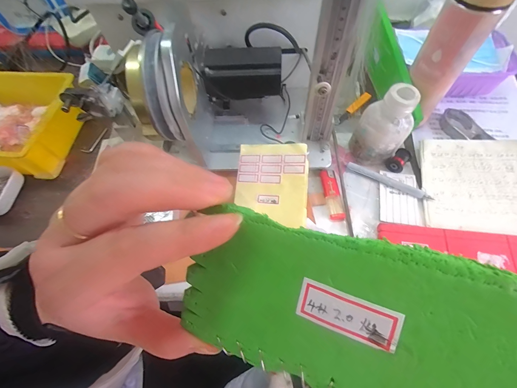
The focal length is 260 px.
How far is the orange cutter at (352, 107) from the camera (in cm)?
48.8
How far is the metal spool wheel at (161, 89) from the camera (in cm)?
33.4
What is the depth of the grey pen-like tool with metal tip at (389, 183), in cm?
40.6
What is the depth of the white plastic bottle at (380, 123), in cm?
39.1
